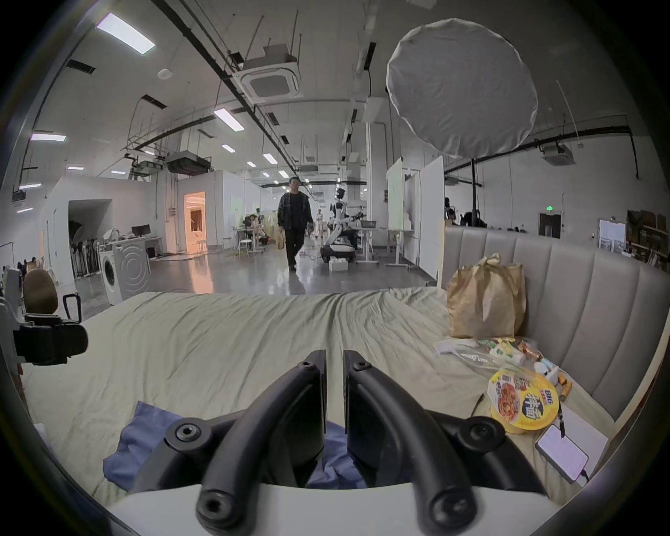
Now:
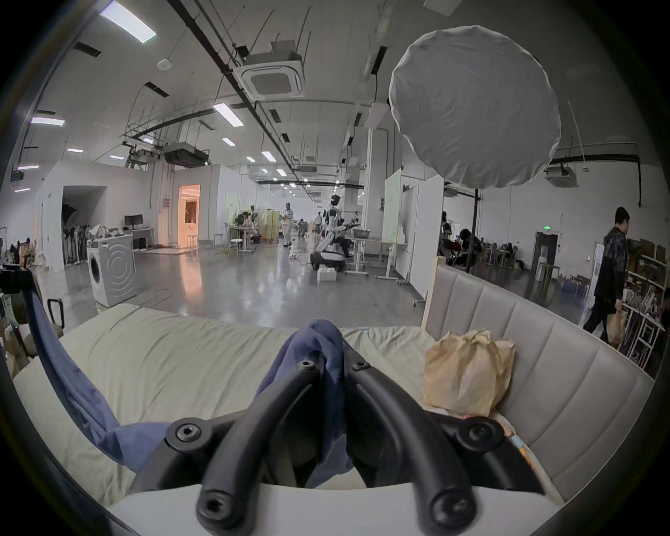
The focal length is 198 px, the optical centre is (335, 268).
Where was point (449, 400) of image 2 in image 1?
[475, 325]
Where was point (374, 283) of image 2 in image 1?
[385, 270]
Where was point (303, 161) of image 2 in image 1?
[303, 161]
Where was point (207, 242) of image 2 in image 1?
[215, 247]
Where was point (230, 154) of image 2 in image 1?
[231, 161]
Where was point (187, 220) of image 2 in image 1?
[193, 228]
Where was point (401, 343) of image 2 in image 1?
[421, 298]
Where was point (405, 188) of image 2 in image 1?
[407, 177]
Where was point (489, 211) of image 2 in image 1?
[492, 197]
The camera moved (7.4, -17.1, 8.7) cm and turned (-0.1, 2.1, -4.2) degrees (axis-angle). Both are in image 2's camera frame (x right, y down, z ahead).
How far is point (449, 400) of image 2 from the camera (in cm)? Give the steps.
Match in image 1: (475, 325)
Lens distortion: too large to triangulate
Depth by eye ≈ 42.1 cm
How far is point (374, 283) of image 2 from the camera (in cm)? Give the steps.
Match in image 1: (385, 270)
Lens distortion: small
Corrected for the turn = (385, 270) rotated by (0.1, -2.1, 4.2) degrees = (377, 273)
Shift in y = 273 - 283 = -10 px
Pixels from centre = 273 - 268 = 5 px
Depth = (focal length * move down - pixels from centre * move ahead) / shift = (198 * (-17.1) - 5 * 8.7) / (-10) = (-3385.8 - 43.5) / (-10) = -3429.3 / (-10) = 342.9 cm
